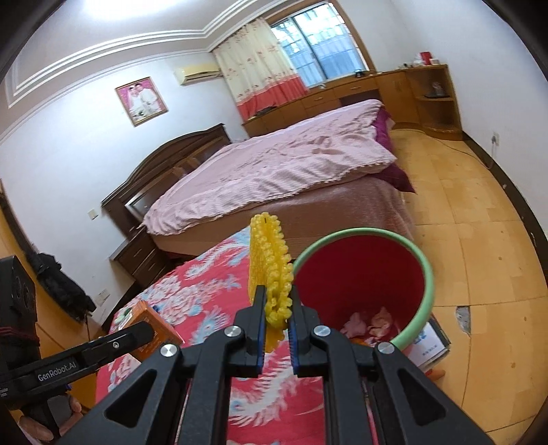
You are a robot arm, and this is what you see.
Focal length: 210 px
Operator: Find the bin and give the pixel.
Robot: 363,274
Operator: Tell me the distance from the viewpoint to pixel 188,142.
Robot: ~238.2 cm
Operator: what is distance of pixel 246,270 to the camera
Robot: ~39.2 cm
